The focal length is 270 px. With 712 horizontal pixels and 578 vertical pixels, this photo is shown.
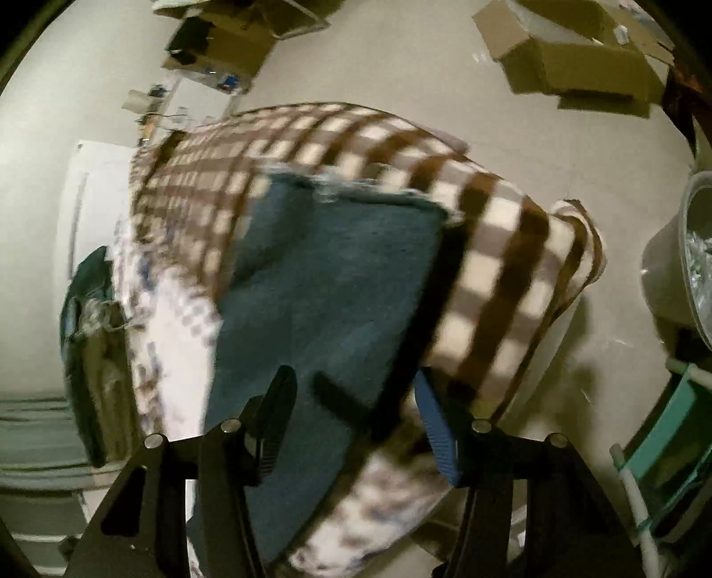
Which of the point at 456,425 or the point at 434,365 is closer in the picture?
the point at 456,425

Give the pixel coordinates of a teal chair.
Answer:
[668,436]

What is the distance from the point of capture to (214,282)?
8.94 inches

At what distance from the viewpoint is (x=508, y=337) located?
10.9cm

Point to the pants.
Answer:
(321,276)

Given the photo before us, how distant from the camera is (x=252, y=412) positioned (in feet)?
0.254

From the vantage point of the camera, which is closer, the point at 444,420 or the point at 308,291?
the point at 444,420

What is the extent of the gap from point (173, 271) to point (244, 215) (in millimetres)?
163

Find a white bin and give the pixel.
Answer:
(694, 258)

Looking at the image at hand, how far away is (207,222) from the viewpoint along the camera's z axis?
0.241 meters

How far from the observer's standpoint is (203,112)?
1082 millimetres

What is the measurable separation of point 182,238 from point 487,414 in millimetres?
344

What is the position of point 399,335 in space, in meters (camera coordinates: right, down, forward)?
(0.021, 0.016, 0.125)

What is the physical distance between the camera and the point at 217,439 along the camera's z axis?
63 millimetres

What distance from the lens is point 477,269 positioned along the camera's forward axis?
11.8cm

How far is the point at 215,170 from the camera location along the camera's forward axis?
9.74 inches

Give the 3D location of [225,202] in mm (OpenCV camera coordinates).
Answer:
(-121, -92, 224)

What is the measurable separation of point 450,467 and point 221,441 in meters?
0.065

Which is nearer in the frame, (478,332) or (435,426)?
(435,426)

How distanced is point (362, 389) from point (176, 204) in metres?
0.353
